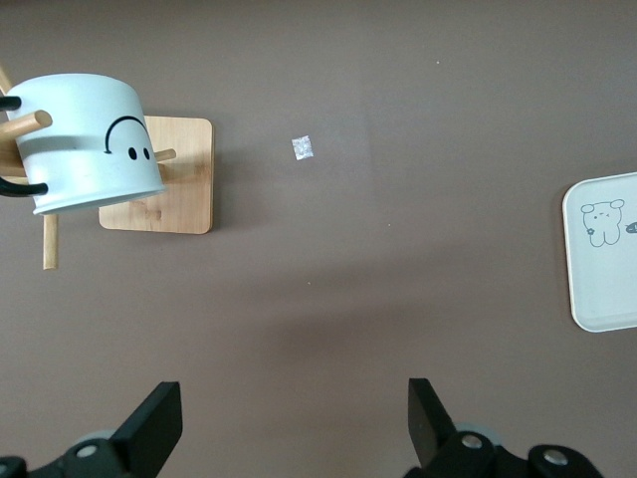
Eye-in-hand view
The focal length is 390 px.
To line the hand up with the black handle, how far left or right, and how far up or down?
=> 18.9 cm left and 8.8 cm up.
To line the hand up with the cup, how far left or right, and how far up or down?
=> 15.0 cm left and 11.1 cm up.
depth from camera for the black handle
=> About 24.8 cm.
